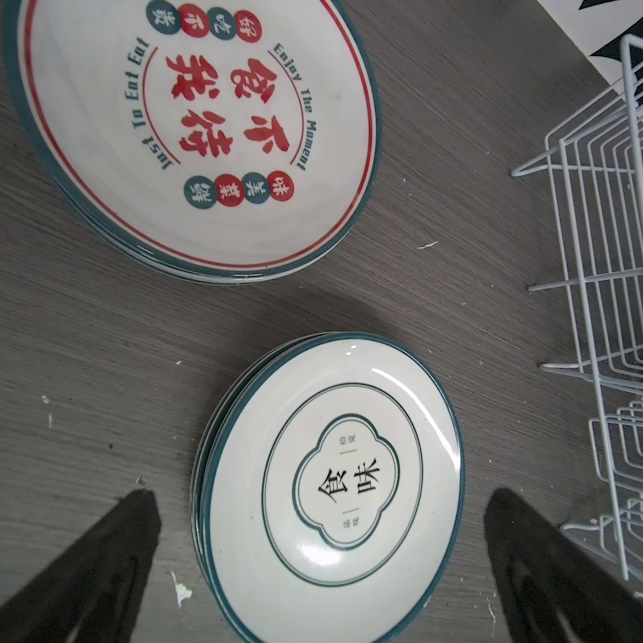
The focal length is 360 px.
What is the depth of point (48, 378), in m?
0.192
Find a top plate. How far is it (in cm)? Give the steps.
Position in the image: (202, 121)
Edge pixels: (32, 139), (379, 139)
Apparent size = 379 - 32 = 347 px
Real size ≈ 18.7 cm
Depth = focal length * real size / apparent size = 360 * 18.7 / 347 = 19.4 cm
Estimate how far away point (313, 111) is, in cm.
23.4
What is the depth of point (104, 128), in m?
0.180
